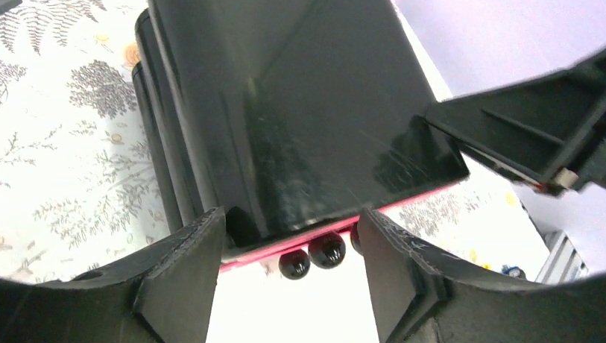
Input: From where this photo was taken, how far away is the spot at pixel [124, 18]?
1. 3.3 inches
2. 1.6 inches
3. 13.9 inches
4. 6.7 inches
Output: 3
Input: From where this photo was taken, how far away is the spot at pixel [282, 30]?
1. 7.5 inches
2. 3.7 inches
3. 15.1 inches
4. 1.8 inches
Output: 1
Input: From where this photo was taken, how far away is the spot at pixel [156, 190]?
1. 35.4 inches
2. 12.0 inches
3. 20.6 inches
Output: 2
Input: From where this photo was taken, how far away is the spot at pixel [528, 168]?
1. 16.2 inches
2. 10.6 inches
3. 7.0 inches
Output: 3
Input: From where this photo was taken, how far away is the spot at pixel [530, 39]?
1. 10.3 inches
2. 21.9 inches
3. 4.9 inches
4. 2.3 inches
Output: 2
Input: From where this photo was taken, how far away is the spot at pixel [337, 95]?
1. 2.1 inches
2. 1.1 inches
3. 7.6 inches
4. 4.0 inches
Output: 3
